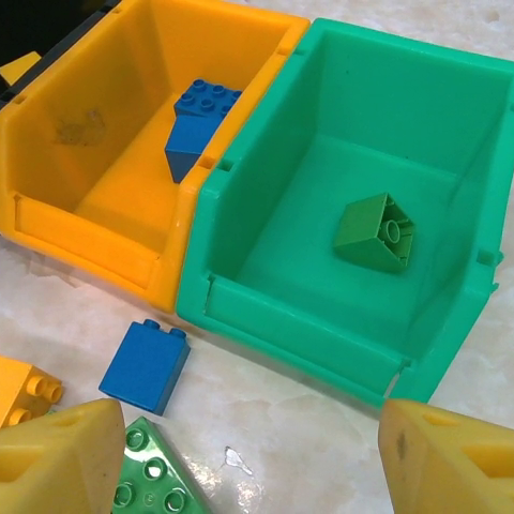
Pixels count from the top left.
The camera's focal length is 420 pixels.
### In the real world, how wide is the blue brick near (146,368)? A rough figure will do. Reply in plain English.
The blue brick near (146,368): about 0.03 metres.

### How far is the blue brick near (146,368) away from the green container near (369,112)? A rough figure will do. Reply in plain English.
approx 0.20 metres

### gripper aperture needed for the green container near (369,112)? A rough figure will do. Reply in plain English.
The green container near (369,112): about 0.12 metres.

